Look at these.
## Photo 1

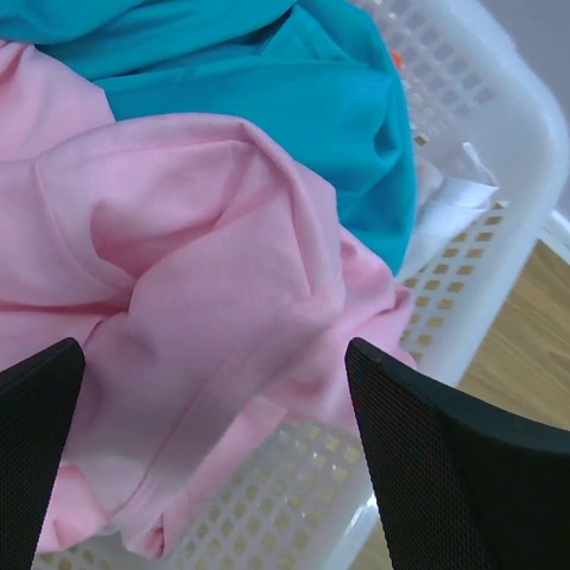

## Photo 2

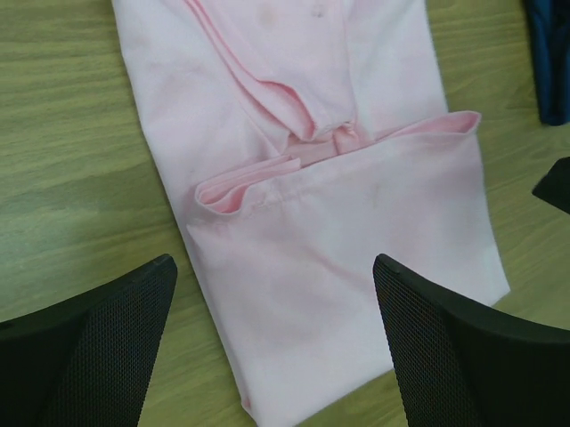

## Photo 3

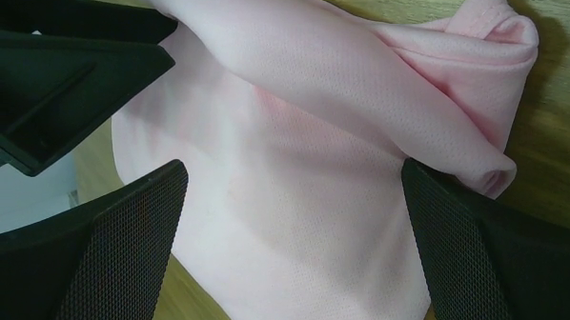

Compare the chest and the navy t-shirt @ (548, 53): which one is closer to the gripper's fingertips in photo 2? The chest
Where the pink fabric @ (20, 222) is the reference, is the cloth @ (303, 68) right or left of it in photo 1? Right
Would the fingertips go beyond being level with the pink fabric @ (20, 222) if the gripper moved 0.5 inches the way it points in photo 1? No
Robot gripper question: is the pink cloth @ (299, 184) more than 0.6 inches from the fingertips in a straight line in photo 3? Yes
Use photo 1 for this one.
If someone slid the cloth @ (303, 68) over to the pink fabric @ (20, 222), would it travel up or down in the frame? Down
